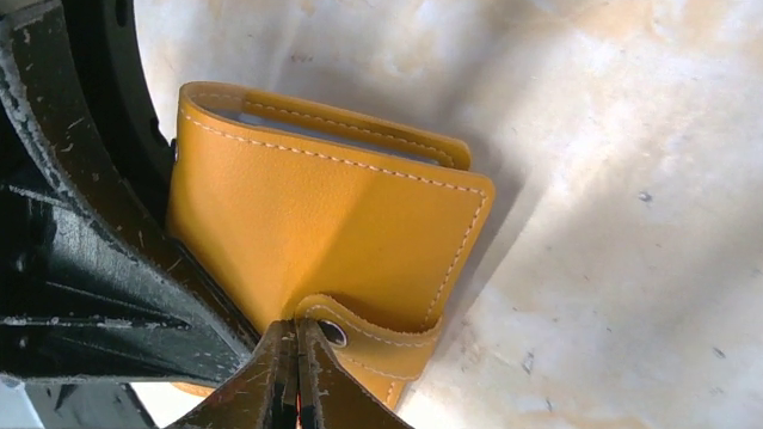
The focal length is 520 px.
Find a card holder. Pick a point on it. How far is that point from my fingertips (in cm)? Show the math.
Where the fingertips would meet: at (296, 332), depth ≈ 14.9 cm
Card holder: at (330, 200), depth ≈ 12.0 cm
Forward = object depth - fingertip depth = 12.0 - 14.9 = -2.9 cm
Right of the fingertips ≈ 0.8 cm
Down from the fingertips ≈ -3.4 cm
Distance = √(forward² + right² + down²) = √((-2.9)² + 0.8² + (-3.4)²) = 4.5 cm
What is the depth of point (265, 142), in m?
0.114
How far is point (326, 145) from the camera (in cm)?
11.4
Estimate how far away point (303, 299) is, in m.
0.135
